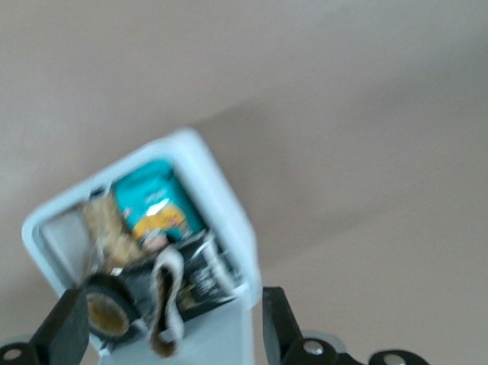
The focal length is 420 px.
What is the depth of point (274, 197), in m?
0.425
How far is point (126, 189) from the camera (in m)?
0.325
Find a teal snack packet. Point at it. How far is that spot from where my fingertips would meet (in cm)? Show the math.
Where the fingertips would meet: at (174, 304), depth ≈ 16.4 cm
Teal snack packet: at (160, 214), depth ≈ 32.4 cm
Ahead = object depth - fingertip depth = 32.4 - 16.4 = 16.0 cm
Right of the fingertips ≈ -2.2 cm
Down from the fingertips ≈ -1.1 cm
Total distance = √(ahead² + right² + down²) = √(16.0² + (-2.2)² + (-1.1)²) = 16.2 cm
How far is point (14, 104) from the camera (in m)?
0.437
